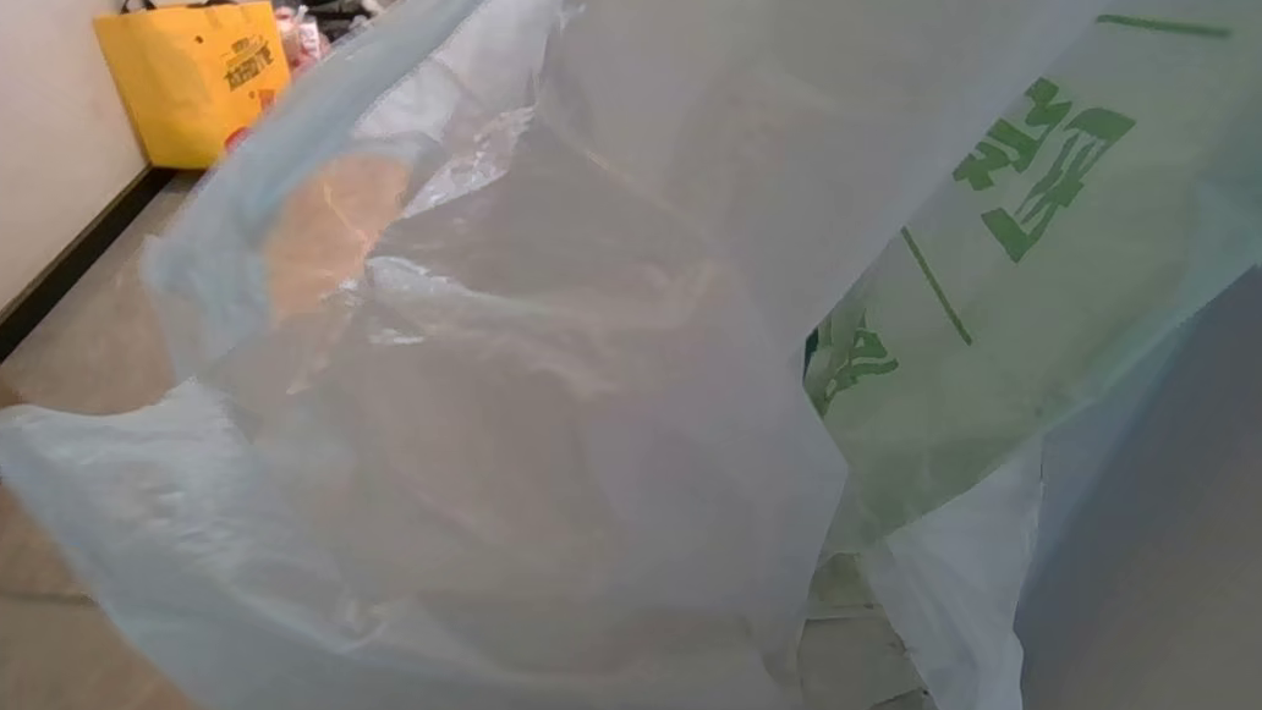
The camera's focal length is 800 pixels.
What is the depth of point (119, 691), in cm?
79.0
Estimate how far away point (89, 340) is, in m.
1.172
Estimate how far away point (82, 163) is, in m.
1.293
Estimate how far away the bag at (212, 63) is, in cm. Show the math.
Actual span ≈ 29.9 cm
Edges: (123, 100), (277, 37)
Span in pixels = √((277 - 123)² + (100 - 37)²) = 166 px
Depth = focal length · actual span / span in pixels = 800 · 29.9 / 166 = 144.1 cm
